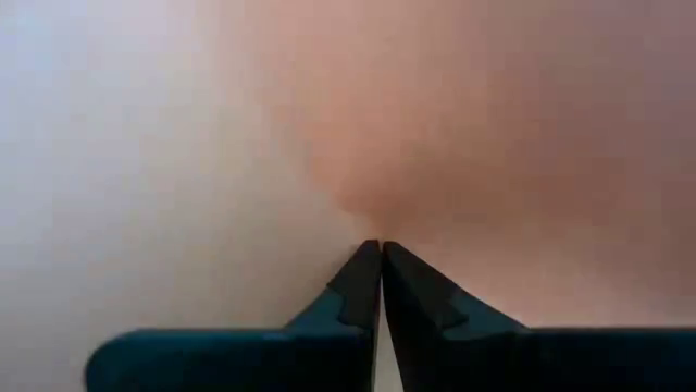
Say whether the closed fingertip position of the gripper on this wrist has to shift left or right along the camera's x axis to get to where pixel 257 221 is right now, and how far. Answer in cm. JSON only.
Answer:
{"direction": "left", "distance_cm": 3.5}

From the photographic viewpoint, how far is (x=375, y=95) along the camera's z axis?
0.116 meters

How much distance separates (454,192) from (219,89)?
82 millimetres

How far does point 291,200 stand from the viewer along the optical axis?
98 mm

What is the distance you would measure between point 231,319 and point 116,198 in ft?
0.125

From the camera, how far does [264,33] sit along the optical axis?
0.342 ft

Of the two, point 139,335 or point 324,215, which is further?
point 324,215

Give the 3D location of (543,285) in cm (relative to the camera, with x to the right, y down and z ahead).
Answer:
(7.7, 3.4, 14.0)

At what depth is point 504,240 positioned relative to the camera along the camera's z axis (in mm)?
130

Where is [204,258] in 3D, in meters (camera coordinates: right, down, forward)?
(-0.035, 0.014, 0.085)

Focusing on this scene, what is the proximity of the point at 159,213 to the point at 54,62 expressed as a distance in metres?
0.040

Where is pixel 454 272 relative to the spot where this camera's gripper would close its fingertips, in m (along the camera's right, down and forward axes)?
(0.026, 0.006, 0.012)

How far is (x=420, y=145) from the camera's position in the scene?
11.9 centimetres

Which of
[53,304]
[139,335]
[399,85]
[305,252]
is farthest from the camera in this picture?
[399,85]

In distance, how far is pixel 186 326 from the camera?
0.080m

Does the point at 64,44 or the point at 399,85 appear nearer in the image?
the point at 64,44

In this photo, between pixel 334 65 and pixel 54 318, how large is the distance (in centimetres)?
9.6

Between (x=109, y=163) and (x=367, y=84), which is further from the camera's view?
(x=367, y=84)

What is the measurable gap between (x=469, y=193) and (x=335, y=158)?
0.051 meters

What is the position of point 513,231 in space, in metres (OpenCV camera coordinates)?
(0.061, 0.012, 0.131)

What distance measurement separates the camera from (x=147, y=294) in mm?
78

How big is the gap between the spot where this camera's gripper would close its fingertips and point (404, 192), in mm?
24

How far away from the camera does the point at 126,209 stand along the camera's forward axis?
0.259 feet

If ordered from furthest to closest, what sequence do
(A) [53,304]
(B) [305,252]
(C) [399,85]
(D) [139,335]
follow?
(C) [399,85] → (B) [305,252] → (A) [53,304] → (D) [139,335]

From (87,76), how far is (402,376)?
0.330ft

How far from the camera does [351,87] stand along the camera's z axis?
0.375ft
